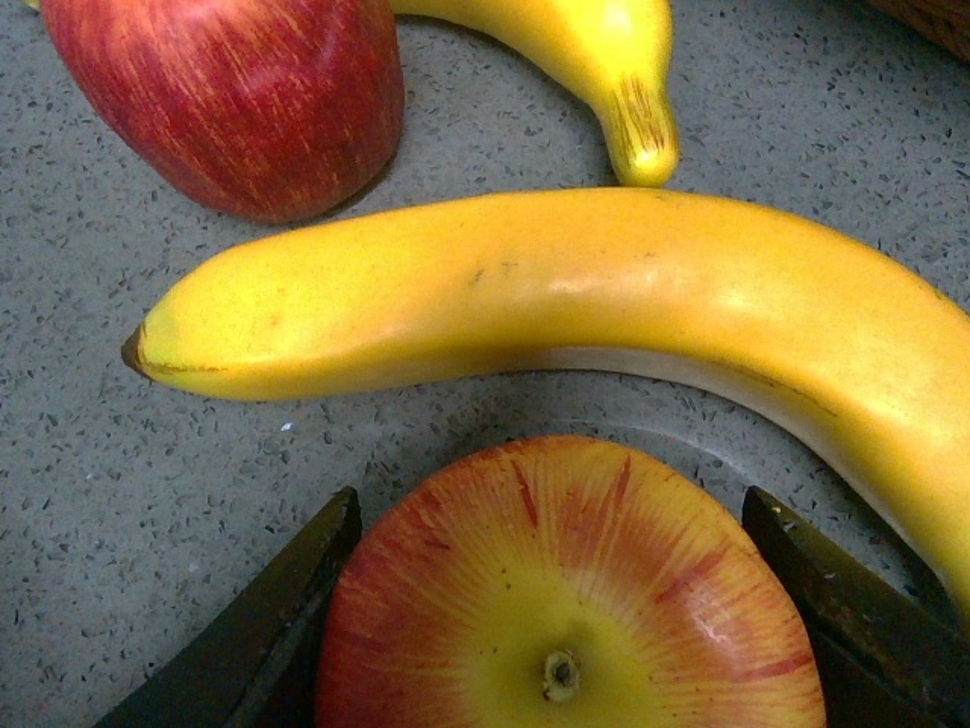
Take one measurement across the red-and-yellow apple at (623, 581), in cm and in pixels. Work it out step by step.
Physical size ≈ 5.3 cm
Edge pixels: (338, 581), (778, 581)
Size in pixels = 778 − 338 = 440 px
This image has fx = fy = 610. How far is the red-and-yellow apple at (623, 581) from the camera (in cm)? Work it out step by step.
Depth = focal length × physical size ÷ size in pixels = 610 × 5.3 ÷ 440 = 7.3 cm
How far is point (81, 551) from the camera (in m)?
0.132
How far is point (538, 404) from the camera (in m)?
0.139
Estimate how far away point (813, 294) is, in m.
0.108
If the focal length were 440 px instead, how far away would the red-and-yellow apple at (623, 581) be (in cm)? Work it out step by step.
Depth = focal length × physical size ÷ size in pixels = 440 × 5.3 ÷ 440 = 5.3 cm
